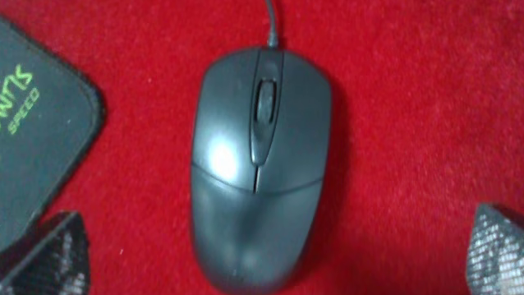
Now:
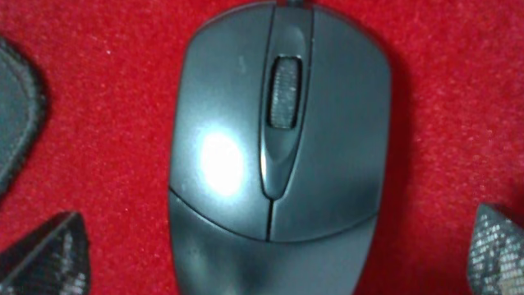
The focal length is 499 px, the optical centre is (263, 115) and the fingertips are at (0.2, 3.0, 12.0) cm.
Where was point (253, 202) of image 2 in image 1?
[245, 168]
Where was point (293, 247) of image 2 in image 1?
[270, 198]
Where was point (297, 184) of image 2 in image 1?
[273, 156]
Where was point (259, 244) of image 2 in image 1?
[249, 196]
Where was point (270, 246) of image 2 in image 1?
[256, 196]
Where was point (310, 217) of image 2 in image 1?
[281, 176]
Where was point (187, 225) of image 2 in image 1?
[202, 186]
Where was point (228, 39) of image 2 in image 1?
[230, 70]
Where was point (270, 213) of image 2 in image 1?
[256, 175]
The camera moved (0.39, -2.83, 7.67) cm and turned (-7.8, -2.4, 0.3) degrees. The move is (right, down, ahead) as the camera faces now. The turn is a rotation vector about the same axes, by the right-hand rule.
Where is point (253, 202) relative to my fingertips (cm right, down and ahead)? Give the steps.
Same point in image 1: (245, 168)
Lens distortion: small
Without the rotation = (245, 168) rotated by (7.8, 2.4, -0.3) degrees = (266, 100)
Shift in y = 100 - 202 = -102 px
Pixels from centre = 100 - 115 = -15 px
Depth = (focal length * move down - pixels from centre * move ahead) / shift = (499 * (-2.83) - (-15) * 7.67) / (-102) = (-1412.17 - (-115.05)) / (-102) = -1297.12 / (-102) = 12.7 cm
Right of the camera = (x - centre x) * depth / focal length = (253 - 263) * 12.7 / 499 = -0.3 cm
Down from the camera = (y - centre y) * depth / focal length = (202 - 115) * 12.7 / 499 = 2.2 cm
From the fingertips = (right, down, depth) - fingertips = (-0.3, 2.2, 12.7) - (0.2, 3.0, 12.0) = (-0.5, -0.8, 0.7) cm
If I closed now, would that point be between the fingertips? maybe
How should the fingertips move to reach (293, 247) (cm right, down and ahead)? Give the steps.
Same point in image 1: (270, 198)
Lens distortion: small
Without the rotation = (270, 198) rotated by (7.8, 2.4, -0.3) degrees = (291, 129)
Shift in y = 129 - 247 = -118 px
Pixels from centre = 129 - 115 = 14 px
Depth = (focal length * move down - pixels from centre * move ahead) / shift = (499 * (-2.83) - 14 * 7.67) / (-118) = (-1412.17 - 107.38) / (-118) = -1519.55 / (-118) = 12.9 cm
Right of the camera = (x - centre x) * depth / focal length = (293 - 263) * 12.9 / 499 = 0.8 cm
Down from the camera = (y - centre y) * depth / focal length = (247 - 115) * 12.9 / 499 = 3.4 cm
From the fingertips = (right, down, depth) - fingertips = (0.8, 3.4, 12.9) - (0.2, 3.0, 12.0) = (0.6, 0.4, 0.9) cm
If I closed now, would that point be between the fingertips? maybe
